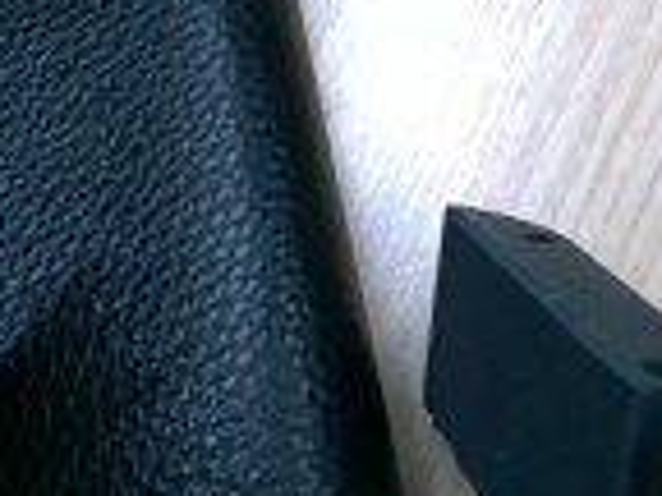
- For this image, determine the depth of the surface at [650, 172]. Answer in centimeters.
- That's 12.7 cm.
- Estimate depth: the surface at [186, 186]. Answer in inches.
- It's roughly 4.0 in from the lens.
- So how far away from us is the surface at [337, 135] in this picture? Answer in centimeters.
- 13.5 cm, roughly.
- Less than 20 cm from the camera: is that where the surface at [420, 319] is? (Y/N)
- Y
